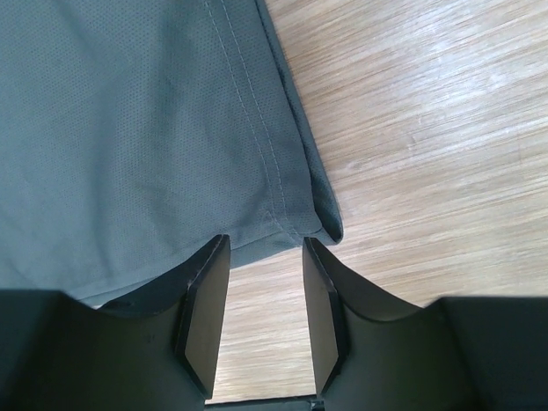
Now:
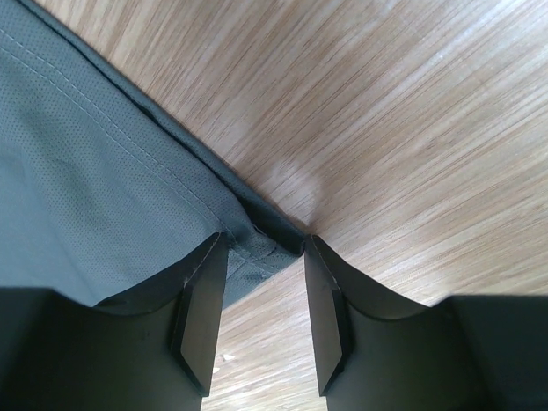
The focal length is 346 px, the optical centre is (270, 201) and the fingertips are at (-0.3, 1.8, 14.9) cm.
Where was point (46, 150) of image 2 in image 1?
[164, 66]
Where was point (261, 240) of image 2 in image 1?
[310, 218]
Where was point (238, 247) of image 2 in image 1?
[284, 218]
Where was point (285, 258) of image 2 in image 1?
[324, 239]
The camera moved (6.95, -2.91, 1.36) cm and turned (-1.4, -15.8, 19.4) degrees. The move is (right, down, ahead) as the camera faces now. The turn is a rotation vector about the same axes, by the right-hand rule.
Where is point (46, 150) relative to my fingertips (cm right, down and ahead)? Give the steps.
In image 1: (164, 66)
Lens distortion: small
Corrected for the turn = (164, 66) rotated by (1.4, 15.8, -19.4) degrees = (223, 90)
Parallax in x = 223 - 46 = 177 px
Pixels from centre = 223 - 270 = -47 px
Depth = (focal length * move right - pixels from centre * move ahead) / parallax = (346 * 6.95 - (-47) * 1.36) / 177 = (2404.7 - (-63.92)) / 177 = 2468.62 / 177 = 13.9 cm
Right of the camera = (x - centre x) * depth / focal length = (46 - 270) * 13.9 / 346 = -9.0 cm
Down from the camera = (y - centre y) * depth / focal length = (150 - 201) * 13.9 / 346 = -2.0 cm
From the fingertips = (right, down, depth) - fingertips = (-9.0, -2.0, 13.9) - (-0.3, 1.8, 14.9) = (-8.7, -3.8, -1.0) cm
Between the fingers? no
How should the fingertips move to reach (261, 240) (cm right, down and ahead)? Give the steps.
In image 1: (310, 218)
Lens distortion: small
Corrected for the turn = (310, 218) rotated by (1.4, 15.8, -19.4) degrees = (413, 178)
Parallax in x = 413 - 261 = 152 px
Pixels from centre = 413 - 270 = 143 px
Depth = (focal length * move right - pixels from centre * move ahead) / parallax = (346 * 6.95 - 143 * 1.36) / 152 = (2404.7 - 194.48) / 152 = 2210.22 / 152 = 14.5 cm
Right of the camera = (x - centre x) * depth / focal length = (261 - 270) * 14.5 / 346 = -0.4 cm
Down from the camera = (y - centre y) * depth / focal length = (240 - 201) * 14.5 / 346 = 1.6 cm
From the fingertips = (right, down, depth) - fingertips = (-0.4, 1.6, 14.5) - (-0.3, 1.8, 14.9) = (-0.1, -0.2, -0.4) cm
Between the fingers? yes
